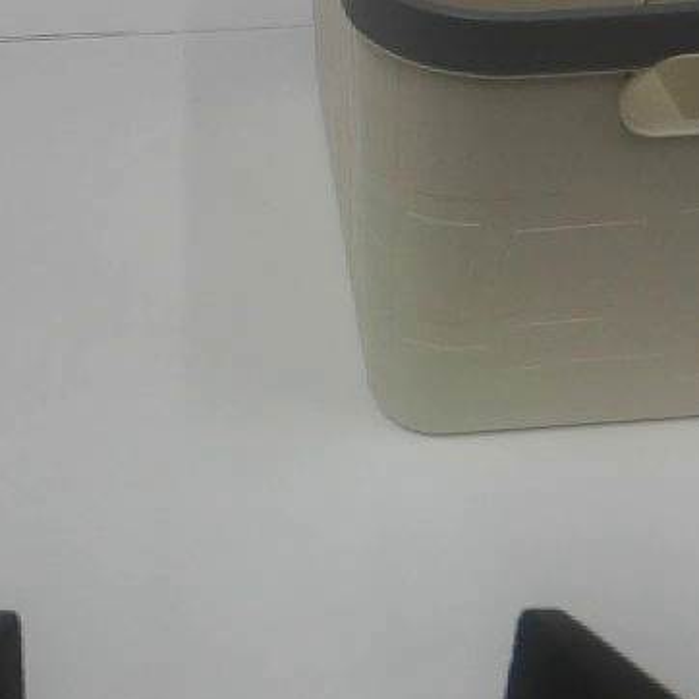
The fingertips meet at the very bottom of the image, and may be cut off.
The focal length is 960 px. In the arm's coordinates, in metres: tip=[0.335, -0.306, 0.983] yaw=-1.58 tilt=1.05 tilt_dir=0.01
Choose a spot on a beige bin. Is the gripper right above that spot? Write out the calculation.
Beige bin: pixel (572, 269)
Going straight down, the gripper lands: below the picture
Gap right in the picture ≈ 0.118 m
Gap up in the picture ≈ 0.226 m
Picture right, in the arm's axes = (cos(yaw), sin(yaw)) = (cos(-1.58), sin(-1.58)) = (-0.009, -1.000)
Picture up, in the arm's axes = (-sin(yaw), cos(yaw)) = (1.000, -0.009)
Move = gap right * picture right + gap up * picture up = 0.118 * (-0.009, -1.000) + 0.226 * (1.000, -0.009) = (0.225, -0.120) m
New position = tip + move = (0.335, -0.306) + (0.225, -0.120) = (0.560, -0.426) m
Length of the move = sqrt(0.225^2 + (-0.120)^2) = 0.255 m
Lined up (within 0.02 m)? 0.255 >= 0.02, so no
